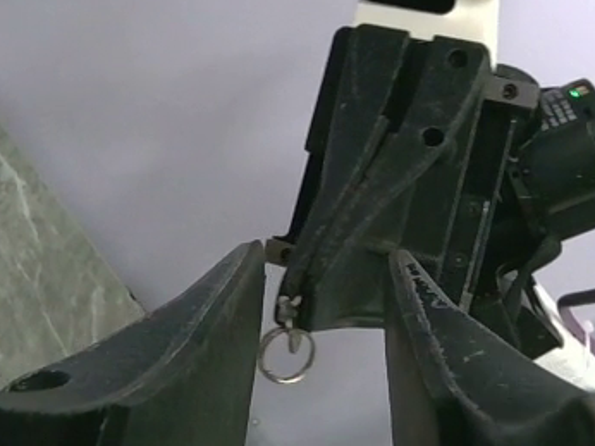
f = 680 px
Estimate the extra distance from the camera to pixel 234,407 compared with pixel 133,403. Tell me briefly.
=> Just about 51 mm.
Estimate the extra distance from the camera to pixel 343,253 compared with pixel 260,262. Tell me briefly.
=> Just about 34 mm.
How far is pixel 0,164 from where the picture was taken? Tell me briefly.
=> Around 650 mm.
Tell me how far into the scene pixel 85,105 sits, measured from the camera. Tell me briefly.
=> 708 mm or so.
